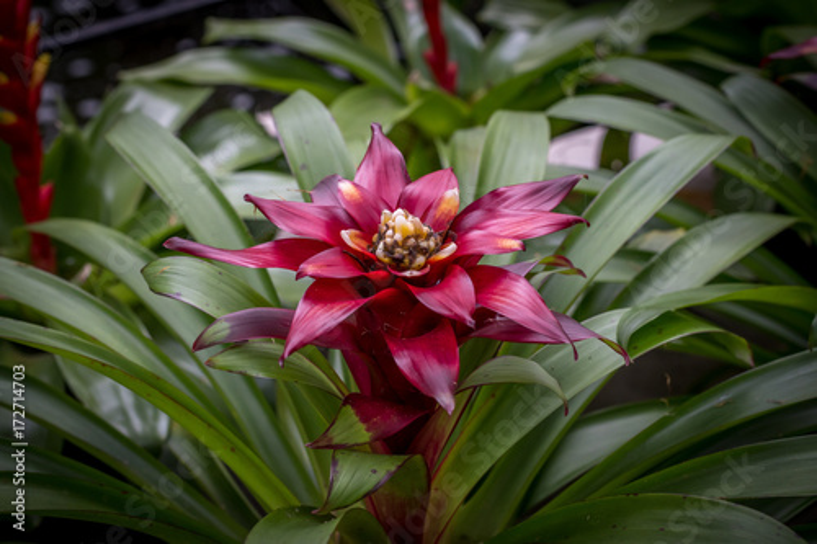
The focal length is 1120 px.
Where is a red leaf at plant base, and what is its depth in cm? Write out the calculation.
Location: (365, 422)
Endpoints: (308, 445), (425, 412)
Apparent size = sqrt((425 - 308)**2 + (445 - 412)**2) = 122 px
True size ~ 4.9 cm
Distance = focal length * true size / apparent size = 1120 * 4.9 / 122 = 45.0 cm
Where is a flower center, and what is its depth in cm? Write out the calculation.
Location: (404, 240)
Endpoints: (376, 234), (438, 250)
Apparent size = sqrt((438 - 376)**2 + (250 - 234)**2) = 64 px
True size ~ 2.6 cm
Distance = focal length * true size / apparent size = 1120 * 2.6 / 64 = 45.5 cm
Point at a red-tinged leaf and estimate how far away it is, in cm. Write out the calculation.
Location: (255, 254)
Endpoints: (165, 245), (324, 250)
Apparent size = sqrt((324 - 165)**2 + (250 - 245)**2) = 159 px
True size ~ 6.5 cm
Distance = focal length * true size / apparent size = 1120 * 6.5 / 159 = 45.8 cm
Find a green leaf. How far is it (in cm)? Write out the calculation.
Location: (652, 523)
Endpoints: (489, 543), (790, 530)
Apparent size = sqrt((790 - 489)**2 + (543 - 530)**2) = 301 px
True size ~ 12.7 cm
Distance = focal length * true size / apparent size = 1120 * 12.7 / 301 = 47.3 cm
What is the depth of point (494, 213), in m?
0.466
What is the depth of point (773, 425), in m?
0.554
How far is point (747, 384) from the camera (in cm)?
54.0
